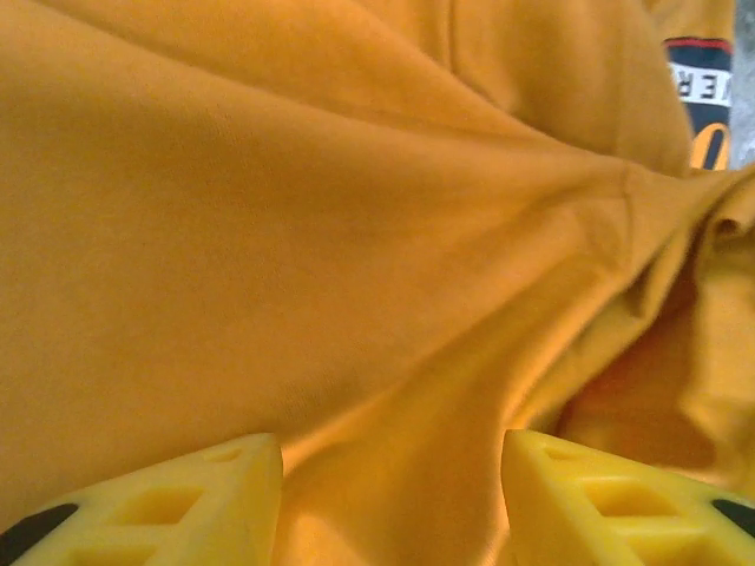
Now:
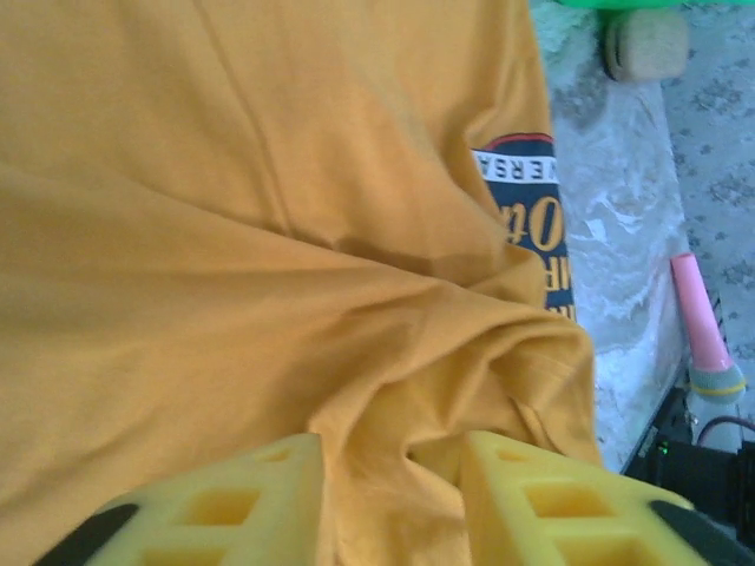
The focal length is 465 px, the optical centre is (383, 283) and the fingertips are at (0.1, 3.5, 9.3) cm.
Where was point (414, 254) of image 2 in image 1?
[595, 146]
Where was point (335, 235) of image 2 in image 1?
[503, 100]
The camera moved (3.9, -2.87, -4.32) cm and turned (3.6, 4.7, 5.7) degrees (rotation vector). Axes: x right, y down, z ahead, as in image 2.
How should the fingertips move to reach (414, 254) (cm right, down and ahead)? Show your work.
In image 1: (595, 146)
Lens distortion: small
Without the rotation = (595, 146) rotated by (-3.6, -4.7, -5.7) degrees = (535, 164)
Parallax in x = 535 − 414 = 121 px
Pixels from centre = 535 − 383 = 152 px
Depth = (focal length × move right − pixels from centre × move ahead) / parallax = (465 × 3.9 − 152 × (-4.32)) / 121 = (1813.5 − (-656.64)) / 121 = 2470.14 / 121 = 20.4 cm
Right of the camera = (x − centre x) × depth / focal length = (414 − 383) × 20.4 / 465 = 1.4 cm
Down from the camera = (y − centre y) × depth / focal length = (254 − 283) × 20.4 / 465 = -1.3 cm
Offset = (right, down, depth) − fingertips = (1.4, -1.3, 20.4) − (0.1, 3.5, 9.3) = (1.3, -4.8, 11.1) cm
If I closed now, would that point be between the fingertips? no
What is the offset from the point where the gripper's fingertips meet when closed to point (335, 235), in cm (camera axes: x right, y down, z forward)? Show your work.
In image 1: (503, 100)
Lens distortion: small
Without the rotation = (503, 100) rotated by (-3.6, -4.7, -5.7) degrees = (444, 127)
Parallax in x = 444 − 335 = 109 px
Pixels from centre = 444 − 383 = 61 px
Depth = (focal length × move right − pixels from centre × move ahead) / parallax = (465 × 3.9 − 61 × (-4.32)) / 109 = (1813.5 − (-263.52)) / 109 = 2077.02 / 109 = 19.1 cm
Right of the camera = (x − centre x) × depth / focal length = (335 − 383) × 19.1 / 465 = -2.0 cm
Down from the camera = (y − centre y) × depth / focal length = (235 − 283) × 19.1 / 465 = -2.0 cm
Offset = (right, down, depth) − fingertips = (-2.0, -2.0, 19.1) − (0.1, 3.5, 9.3) = (-2.1, -5.5, 9.8) cm
If I closed now, would that point be between the fingertips? no
